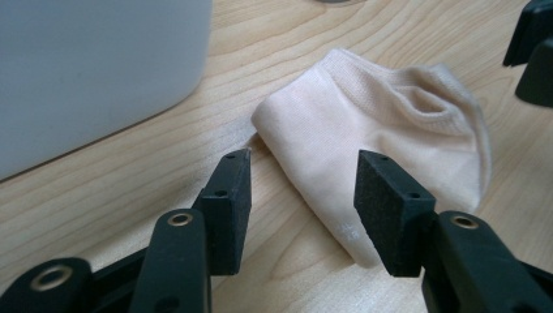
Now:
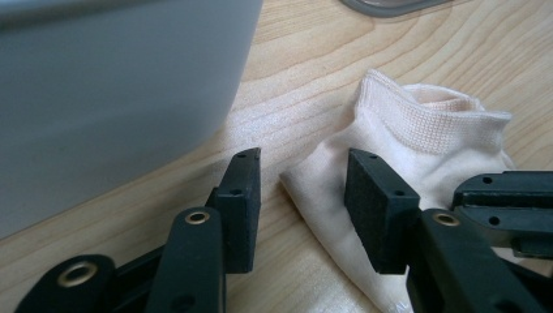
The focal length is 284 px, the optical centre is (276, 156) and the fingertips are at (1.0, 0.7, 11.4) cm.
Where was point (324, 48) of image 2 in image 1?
[282, 28]
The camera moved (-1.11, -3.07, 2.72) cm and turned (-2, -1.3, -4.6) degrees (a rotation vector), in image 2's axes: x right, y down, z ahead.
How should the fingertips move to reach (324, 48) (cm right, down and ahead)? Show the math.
Match in image 1: (282, 28)
Lens distortion: small
Corrected for the turn = (282, 28) rotated by (2, 1.3, 4.6) degrees = (299, 17)
Shift in y = 17 − 48 = -31 px
Pixels from centre = 17 − 156 = -139 px
Depth = (focal length × move down − pixels from centre × move ahead) ÷ shift = (284 × (-3.07) − (-139) × 2.72) ÷ (-31) = (-871.88 − (-378.08)) ÷ (-31) = -493.8 ÷ (-31) = 15.9 cm
Right of the camera = (x − centre x) × depth ÷ focal length = (324 − 276) × 15.9 ÷ 284 = 2.7 cm
Down from the camera = (y − centre y) × depth ÷ focal length = (48 − 156) × 15.9 ÷ 284 = -6.0 cm
Offset = (right, down, depth) − fingertips = (2.7, -6.0, 15.9) − (1.0, 0.7, 11.4) = (1.7, -6.7, 4.5) cm
Between the fingers? no
